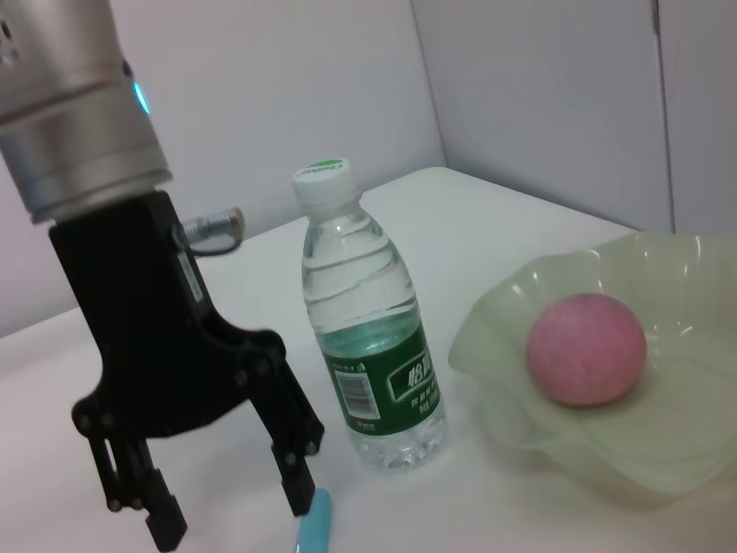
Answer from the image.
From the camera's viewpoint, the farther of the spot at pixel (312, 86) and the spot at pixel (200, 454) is the spot at pixel (312, 86).
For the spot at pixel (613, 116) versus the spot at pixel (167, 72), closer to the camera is the spot at pixel (613, 116).
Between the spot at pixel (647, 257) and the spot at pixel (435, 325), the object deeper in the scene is the spot at pixel (435, 325).
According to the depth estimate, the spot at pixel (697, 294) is forty-four centimetres from the camera.
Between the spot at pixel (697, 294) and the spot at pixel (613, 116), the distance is twenty centimetres.
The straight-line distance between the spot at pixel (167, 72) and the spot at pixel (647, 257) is fifty-four centimetres.
